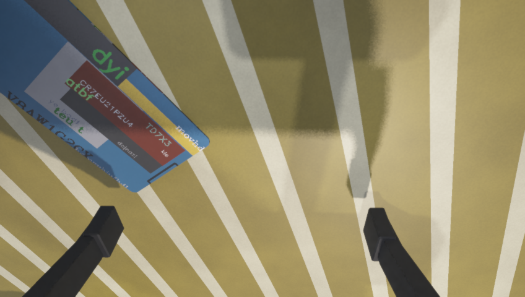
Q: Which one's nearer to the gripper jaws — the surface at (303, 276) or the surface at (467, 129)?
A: surface at (303, 276)
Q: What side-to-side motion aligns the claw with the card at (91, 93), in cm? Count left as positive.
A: 5.9
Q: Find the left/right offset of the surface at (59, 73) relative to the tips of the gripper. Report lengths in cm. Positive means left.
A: 6.9
